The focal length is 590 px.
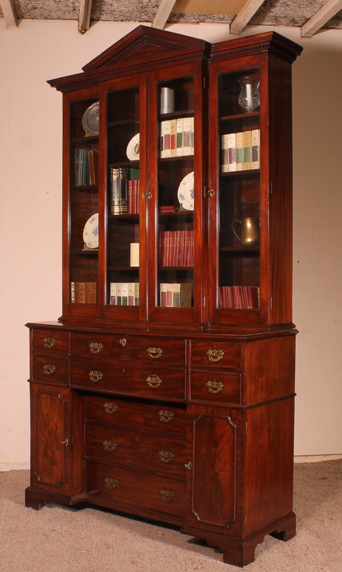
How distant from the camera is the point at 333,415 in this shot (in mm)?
3916

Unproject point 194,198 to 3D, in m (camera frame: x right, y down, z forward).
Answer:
(0.11, -0.42, 2.80)

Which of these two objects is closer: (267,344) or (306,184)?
(267,344)

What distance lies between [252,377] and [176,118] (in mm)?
1306

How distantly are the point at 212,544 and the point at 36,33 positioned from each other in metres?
3.20

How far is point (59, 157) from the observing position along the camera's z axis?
3867 mm

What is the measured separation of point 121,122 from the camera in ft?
10.1

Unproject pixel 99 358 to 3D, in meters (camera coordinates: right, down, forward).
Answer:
(-0.36, 0.36, 2.96)

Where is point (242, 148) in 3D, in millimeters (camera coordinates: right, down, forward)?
(332, -640, 2730)

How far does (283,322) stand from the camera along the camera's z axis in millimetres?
2752

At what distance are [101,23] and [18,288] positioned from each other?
1802 mm

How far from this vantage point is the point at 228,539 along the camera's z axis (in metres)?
2.51

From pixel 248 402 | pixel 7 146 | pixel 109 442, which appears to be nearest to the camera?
pixel 248 402

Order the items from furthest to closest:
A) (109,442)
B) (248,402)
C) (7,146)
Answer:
(7,146), (109,442), (248,402)

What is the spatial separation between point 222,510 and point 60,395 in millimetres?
1052

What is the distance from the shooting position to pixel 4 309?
3.83 meters

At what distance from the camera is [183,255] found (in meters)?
2.86

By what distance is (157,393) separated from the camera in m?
2.75

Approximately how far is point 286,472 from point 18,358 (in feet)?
6.31

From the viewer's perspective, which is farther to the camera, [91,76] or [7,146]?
[7,146]

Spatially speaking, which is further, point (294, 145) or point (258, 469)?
point (294, 145)

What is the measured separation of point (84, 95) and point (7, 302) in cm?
144

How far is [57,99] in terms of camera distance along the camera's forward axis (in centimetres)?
385
